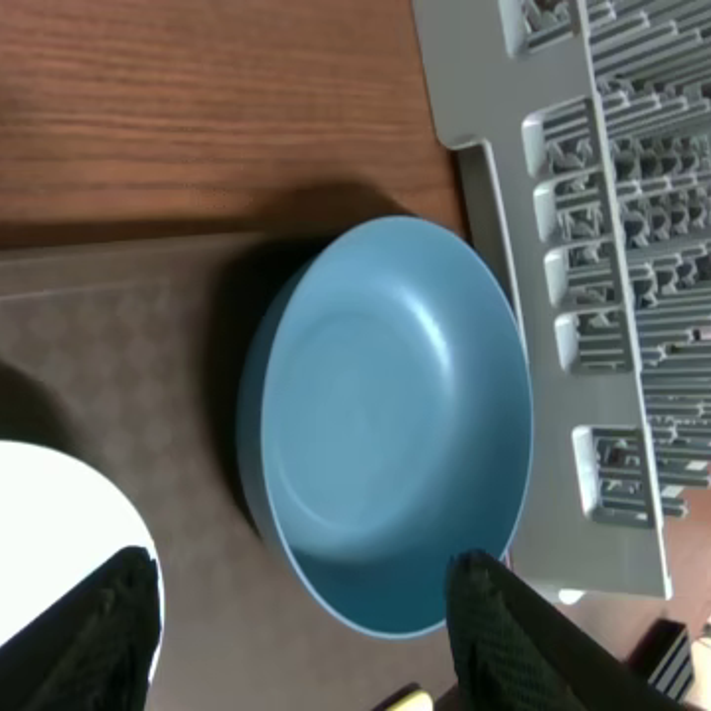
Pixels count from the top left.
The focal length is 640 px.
What lateral offset separates the light-blue bowl near <386, 403> from the gripper's fingertips, in centimetres? Number only. Positive means right.

5

